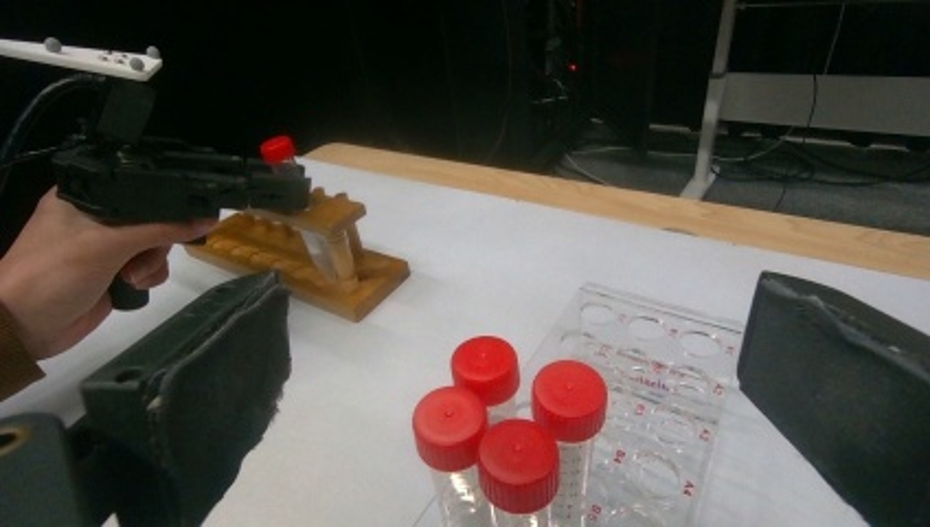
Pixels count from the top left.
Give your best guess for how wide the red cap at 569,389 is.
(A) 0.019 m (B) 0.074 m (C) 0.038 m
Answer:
(A) 0.019 m
